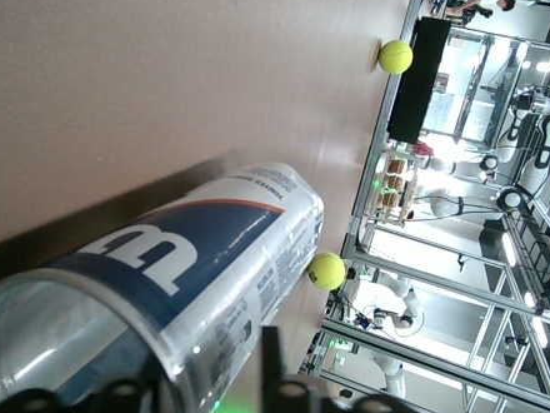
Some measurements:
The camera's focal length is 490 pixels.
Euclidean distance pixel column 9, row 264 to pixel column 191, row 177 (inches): 5.2
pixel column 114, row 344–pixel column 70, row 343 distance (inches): 0.8
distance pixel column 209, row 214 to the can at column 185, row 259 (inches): 1.4
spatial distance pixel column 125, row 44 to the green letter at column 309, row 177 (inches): can't see any green letter
